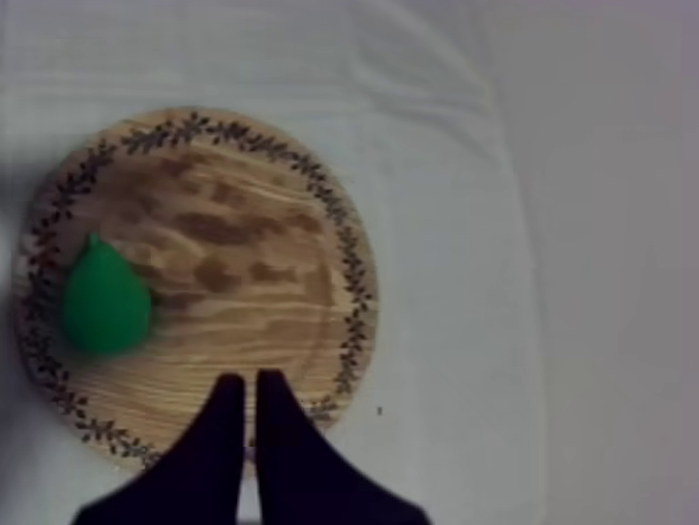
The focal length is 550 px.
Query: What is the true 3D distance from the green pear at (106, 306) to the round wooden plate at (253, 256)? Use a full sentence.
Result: distance from the green pear at (106, 306) to the round wooden plate at (253, 256) is roughly 0.141 m
